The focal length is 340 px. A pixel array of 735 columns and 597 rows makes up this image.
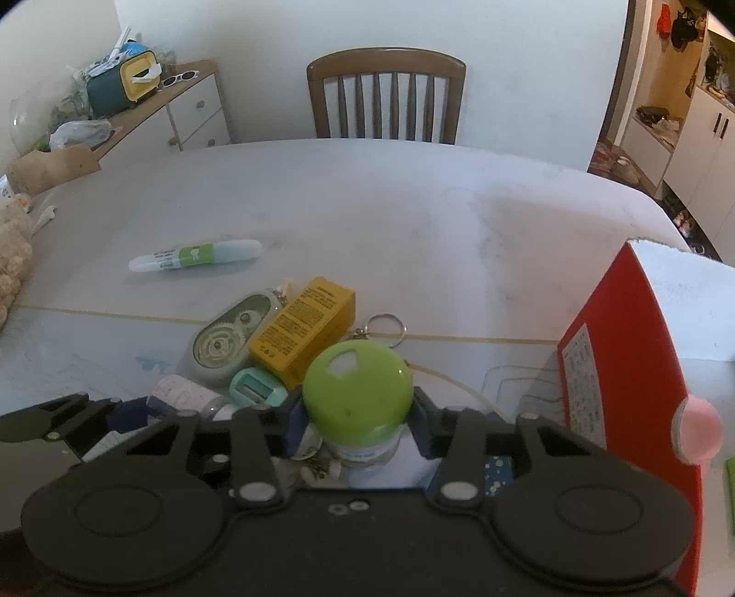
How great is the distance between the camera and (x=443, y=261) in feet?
0.924

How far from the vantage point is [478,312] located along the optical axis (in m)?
0.250

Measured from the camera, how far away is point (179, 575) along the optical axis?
3.3 centimetres

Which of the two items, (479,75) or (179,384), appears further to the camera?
(479,75)

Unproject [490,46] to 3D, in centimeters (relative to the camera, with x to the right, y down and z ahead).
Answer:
(37.9, -78.1, 71.4)

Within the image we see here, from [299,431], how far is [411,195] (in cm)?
29.0

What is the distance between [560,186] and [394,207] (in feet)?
0.744

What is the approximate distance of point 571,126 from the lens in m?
0.865

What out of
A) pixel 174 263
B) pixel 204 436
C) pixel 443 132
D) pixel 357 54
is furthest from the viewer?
pixel 443 132

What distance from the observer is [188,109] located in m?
0.739

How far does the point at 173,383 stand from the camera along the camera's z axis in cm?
18.4

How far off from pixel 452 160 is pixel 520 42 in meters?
0.762

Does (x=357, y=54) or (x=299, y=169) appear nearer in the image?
(x=299, y=169)

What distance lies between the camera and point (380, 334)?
24.2 cm

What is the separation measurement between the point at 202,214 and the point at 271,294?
6.81 inches

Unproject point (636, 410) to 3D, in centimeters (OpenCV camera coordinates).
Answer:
(13.3, 4.7, 12.0)

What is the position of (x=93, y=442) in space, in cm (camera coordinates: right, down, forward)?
(-14.9, 7.2, 13.7)

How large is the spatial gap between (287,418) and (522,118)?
3.843ft

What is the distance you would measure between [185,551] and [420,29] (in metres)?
1.097

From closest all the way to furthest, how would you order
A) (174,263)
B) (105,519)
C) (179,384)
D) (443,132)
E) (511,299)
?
(105,519), (179,384), (511,299), (174,263), (443,132)

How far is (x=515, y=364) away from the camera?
0.222 meters

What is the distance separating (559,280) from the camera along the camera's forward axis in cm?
26.6

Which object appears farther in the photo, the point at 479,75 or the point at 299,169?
the point at 479,75
